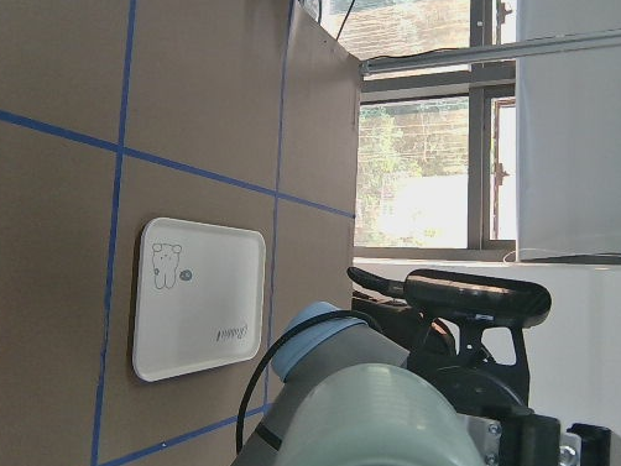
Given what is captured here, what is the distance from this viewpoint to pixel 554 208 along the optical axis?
8.111 feet

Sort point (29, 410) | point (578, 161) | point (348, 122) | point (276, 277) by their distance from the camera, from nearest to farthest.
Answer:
point (29, 410), point (276, 277), point (348, 122), point (578, 161)

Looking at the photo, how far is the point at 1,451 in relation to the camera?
603 millimetres

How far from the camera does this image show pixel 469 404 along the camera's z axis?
12.03 inches

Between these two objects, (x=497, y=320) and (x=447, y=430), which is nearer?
(x=447, y=430)

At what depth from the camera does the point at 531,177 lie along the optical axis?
8.308 ft

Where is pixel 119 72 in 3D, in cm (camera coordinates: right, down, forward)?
(-24.2, -20.5, 73.7)

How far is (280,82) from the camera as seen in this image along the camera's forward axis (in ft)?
3.614

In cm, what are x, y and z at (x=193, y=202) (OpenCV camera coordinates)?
(-17.6, -4.7, 87.5)

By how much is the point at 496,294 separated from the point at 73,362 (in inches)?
20.85

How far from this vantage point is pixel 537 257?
2.492 m

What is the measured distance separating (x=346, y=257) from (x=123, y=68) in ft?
2.560

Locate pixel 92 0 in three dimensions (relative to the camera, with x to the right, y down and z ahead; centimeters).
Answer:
(-26.2, -28.0, 69.7)

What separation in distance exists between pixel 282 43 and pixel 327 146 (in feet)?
0.873

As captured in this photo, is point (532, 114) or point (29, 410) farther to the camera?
point (532, 114)

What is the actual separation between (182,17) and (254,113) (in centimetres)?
22.0

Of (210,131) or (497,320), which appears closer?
(497,320)

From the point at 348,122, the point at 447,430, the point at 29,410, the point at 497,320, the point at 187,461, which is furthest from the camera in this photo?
the point at 348,122

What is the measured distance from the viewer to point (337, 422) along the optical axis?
147 mm

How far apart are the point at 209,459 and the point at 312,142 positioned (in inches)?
25.64

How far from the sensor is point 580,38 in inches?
49.61

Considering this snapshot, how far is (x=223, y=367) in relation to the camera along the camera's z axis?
0.947 meters

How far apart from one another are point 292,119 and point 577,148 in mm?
1774
